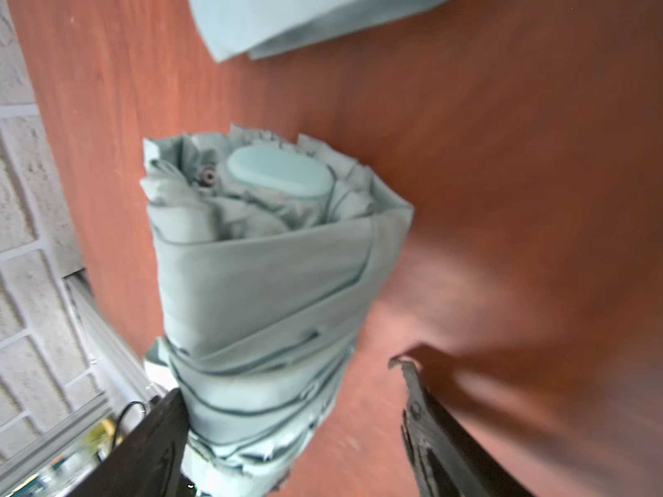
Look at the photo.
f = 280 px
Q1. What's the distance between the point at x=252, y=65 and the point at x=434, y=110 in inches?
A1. Just about 2.2 inches.

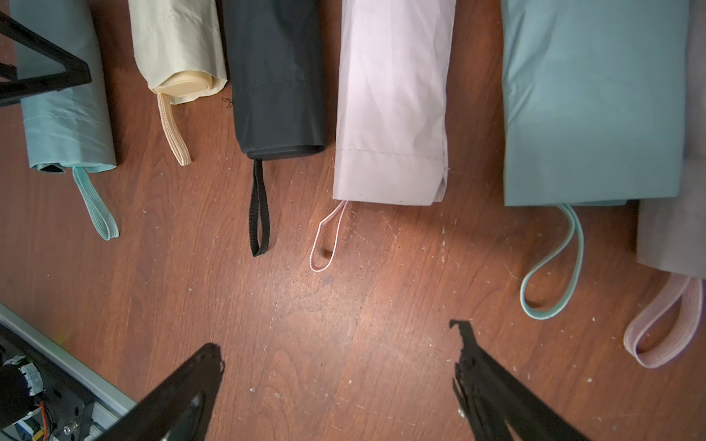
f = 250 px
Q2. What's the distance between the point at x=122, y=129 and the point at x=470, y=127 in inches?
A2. Just about 12.4 inches.

